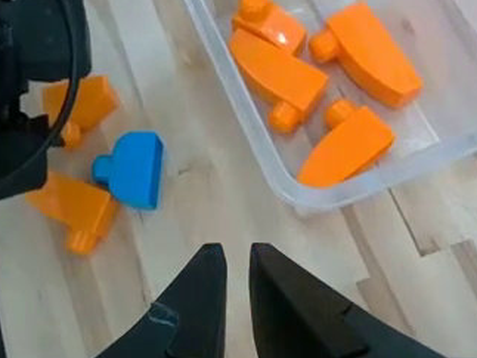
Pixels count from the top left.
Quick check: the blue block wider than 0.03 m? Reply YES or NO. YES
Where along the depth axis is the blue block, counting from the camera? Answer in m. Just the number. 0.416
